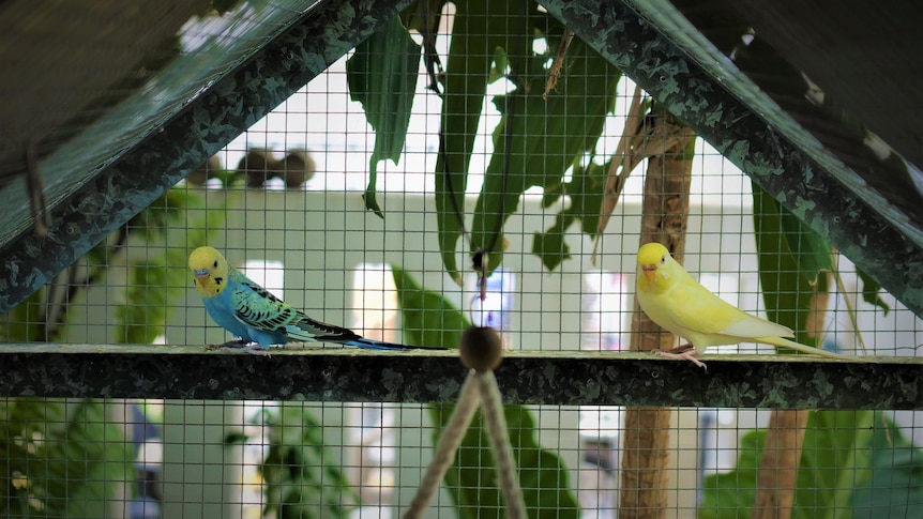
Q1. Can the hand, opened 0.15 metres, get around the large green leaf at column 542, row 139?
A: No B: Yes
A1. B

Q2. Can u tell how long the blue budgie at column 260, row 309 is
A: 0.066 metres B: 0.171 metres C: 0.106 metres
A2. B

Q3. the blue budgie at column 260, row 309 vs the large green leaf at column 542, row 139, which is further away
A: the large green leaf B: the blue budgie
A3. A

